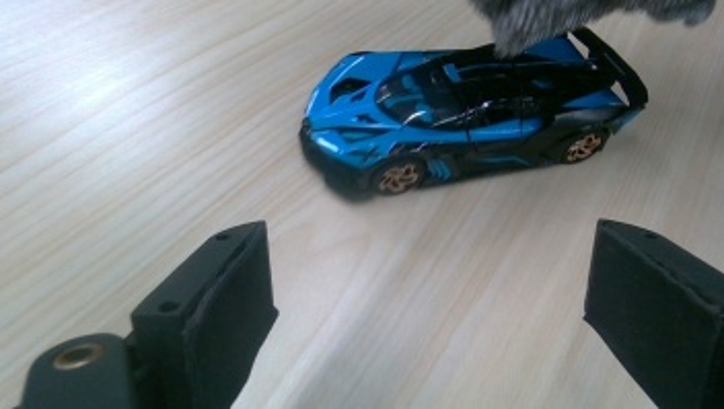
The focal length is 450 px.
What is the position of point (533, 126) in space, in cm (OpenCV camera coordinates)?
(7.2, -3.3, 18.5)

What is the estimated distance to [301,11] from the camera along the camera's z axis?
26.8 cm

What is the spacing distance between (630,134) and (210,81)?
0.214 m

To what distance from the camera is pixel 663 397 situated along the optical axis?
64 mm

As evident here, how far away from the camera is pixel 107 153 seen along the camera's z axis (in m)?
0.191

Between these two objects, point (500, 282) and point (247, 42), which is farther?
point (247, 42)

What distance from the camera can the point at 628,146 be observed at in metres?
0.218

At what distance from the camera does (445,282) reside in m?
0.165

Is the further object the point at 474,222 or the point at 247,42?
the point at 247,42

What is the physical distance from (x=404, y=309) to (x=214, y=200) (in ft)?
0.284

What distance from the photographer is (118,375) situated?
5.8 centimetres

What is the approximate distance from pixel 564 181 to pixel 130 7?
24.8 centimetres

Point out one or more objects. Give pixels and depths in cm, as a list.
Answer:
- car (465, 118): 18.2 cm

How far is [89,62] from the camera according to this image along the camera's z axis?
0.225 m

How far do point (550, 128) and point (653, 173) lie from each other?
0.067 meters

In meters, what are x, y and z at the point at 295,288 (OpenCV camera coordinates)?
(-0.024, 0.030, 0.159)

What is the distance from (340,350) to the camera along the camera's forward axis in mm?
147

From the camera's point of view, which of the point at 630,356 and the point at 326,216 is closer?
the point at 630,356
